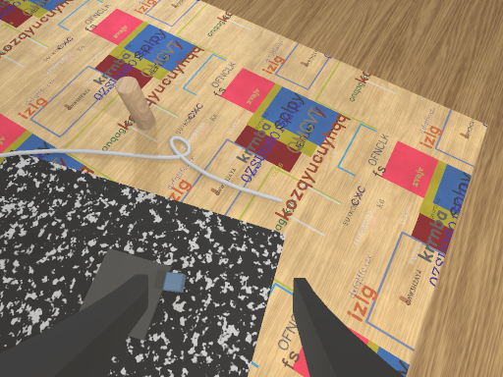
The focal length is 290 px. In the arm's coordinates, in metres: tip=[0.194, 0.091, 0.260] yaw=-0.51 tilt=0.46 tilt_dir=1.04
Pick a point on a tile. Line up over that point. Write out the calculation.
Tile: pixel (118, 273)
Spot straight below the gripper: (235, 302)
Offset right in the picture ≈ -0.143 m
Offset up in the picture ≈ 0.030 m
Picture right, in the arm's axes = (cos(yaw), sin(yaw)) = (cos(-0.51), sin(-0.51)) = (0.873, -0.488)
Picture up, in the arm's axes = (-sin(yaw), cos(yaw)) = (0.488, 0.873)
Move = offset right * picture right + offset up * picture up = -0.143 * (0.873, -0.488) + 0.030 * (0.488, 0.873) = (-0.110, 0.096) m
New position = tip + move = (0.194, 0.091) + (-0.110, 0.096) = (0.084, 0.187) m
Length of the move = sqrt((-0.110)^2 + 0.096^2) = 0.146 m
Lined up before the move (within 0.02 m)? 0.146 >= 0.02, so no
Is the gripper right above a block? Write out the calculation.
Block: pixel (174, 282)
Spot straight below the gripper: (235, 302)
Offset right in the picture ≈ -0.071 m
Offset up in the picture ≈ 0.020 m
Picture right, in the arm's axes = (cos(yaw), sin(yaw)) = (cos(-0.51), sin(-0.51)) = (0.873, -0.488)
Picture up, in the arm's axes = (-sin(yaw), cos(yaw)) = (0.488, 0.873)
Move = offset right * picture right + offset up * picture up = -0.071 * (0.873, -0.488) + 0.020 * (0.488, 0.873) = (-0.052, 0.052) m
New position = tip + move = (0.194, 0.091) + (-0.052, 0.052) = (0.142, 0.143) m
Length of the move = sqrt((-0.052)^2 + 0.052^2) = 0.074 m
Lined up (within 0.02 m)? 0.074 >= 0.02, so no
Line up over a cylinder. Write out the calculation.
Cylinder: pixel (136, 102)
Spot straight below the gripper: (235, 302)
Offset right in the picture ≈ -0.139 m
Offset up in the picture ≈ 0.240 m
Picture right, in the arm's axes = (cos(yaw), sin(yaw)) = (cos(-0.51), sin(-0.51)) = (0.873, -0.488)
Picture up, in the arm's axes = (-sin(yaw), cos(yaw)) = (0.488, 0.873)
Move = offset right * picture right + offset up * picture up = -0.139 * (0.873, -0.488) + 0.240 * (0.488, 0.873) = (-0.004, 0.277) m
New position = tip + move = (0.194, 0.091) + (-0.004, 0.277) = (0.190, 0.368) m
Length of the move = sqrt((-0.004)^2 + 0.277^2) = 0.277 m
Lined up before the move (within 0.02 m)? 0.277 >= 0.02, so no
